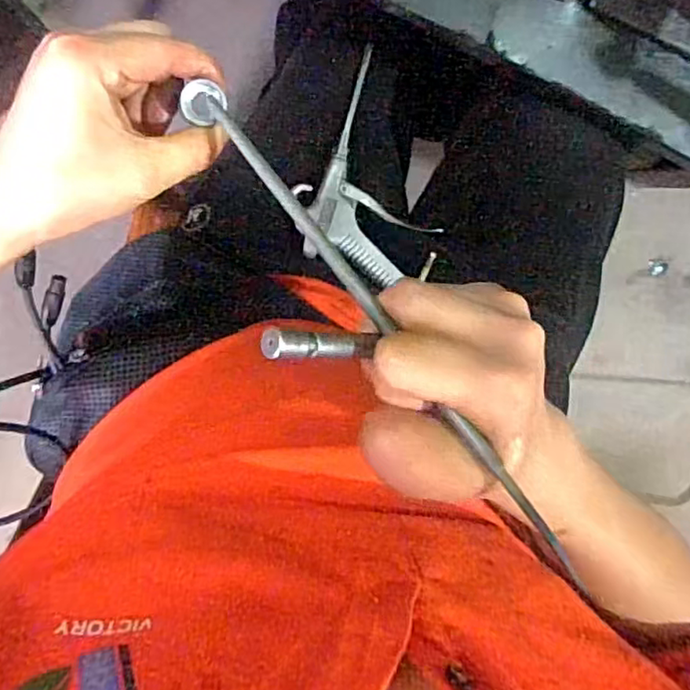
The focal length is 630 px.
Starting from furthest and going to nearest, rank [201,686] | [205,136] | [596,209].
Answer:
[596,209] > [205,136] > [201,686]

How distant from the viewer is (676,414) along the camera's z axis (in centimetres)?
110.5

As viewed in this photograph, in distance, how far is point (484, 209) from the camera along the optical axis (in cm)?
48.8

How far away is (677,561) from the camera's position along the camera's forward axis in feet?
1.145

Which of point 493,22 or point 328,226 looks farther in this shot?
point 328,226

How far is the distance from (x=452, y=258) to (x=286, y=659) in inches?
13.69

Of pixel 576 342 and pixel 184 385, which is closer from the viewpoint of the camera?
pixel 184 385

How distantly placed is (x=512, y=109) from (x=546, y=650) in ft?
1.170

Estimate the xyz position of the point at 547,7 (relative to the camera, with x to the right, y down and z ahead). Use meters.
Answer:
(0.118, -0.198, 0.343)

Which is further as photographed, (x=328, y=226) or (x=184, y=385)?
(x=328, y=226)

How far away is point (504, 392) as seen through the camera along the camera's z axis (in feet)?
0.712

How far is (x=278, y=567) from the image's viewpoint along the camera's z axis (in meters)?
0.270

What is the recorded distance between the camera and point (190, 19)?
0.866 meters

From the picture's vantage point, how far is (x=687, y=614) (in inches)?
13.46

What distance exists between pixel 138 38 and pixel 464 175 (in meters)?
0.299

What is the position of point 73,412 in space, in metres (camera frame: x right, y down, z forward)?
(-0.178, 0.041, 0.422)

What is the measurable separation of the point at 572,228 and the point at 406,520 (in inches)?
10.64

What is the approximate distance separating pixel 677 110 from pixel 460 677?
13.14 inches

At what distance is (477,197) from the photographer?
1.598ft

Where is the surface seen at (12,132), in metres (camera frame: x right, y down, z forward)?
(-0.137, -0.089, 0.248)

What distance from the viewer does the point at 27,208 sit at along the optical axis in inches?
9.85

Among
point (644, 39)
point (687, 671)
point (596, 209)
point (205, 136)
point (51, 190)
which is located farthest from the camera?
point (596, 209)

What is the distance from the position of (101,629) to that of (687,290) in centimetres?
103.7
